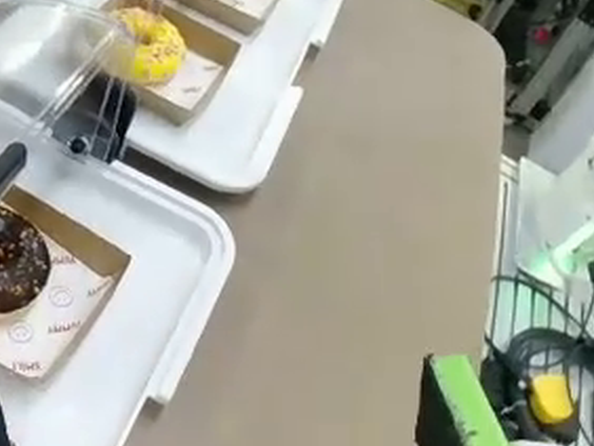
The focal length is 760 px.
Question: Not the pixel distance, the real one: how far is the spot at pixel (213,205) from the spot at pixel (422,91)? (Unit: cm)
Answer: About 35.1 centimeters.

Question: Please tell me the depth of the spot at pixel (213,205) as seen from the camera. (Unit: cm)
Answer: Roughly 62.3 centimeters from the viewpoint.

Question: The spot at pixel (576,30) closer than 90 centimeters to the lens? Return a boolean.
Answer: false

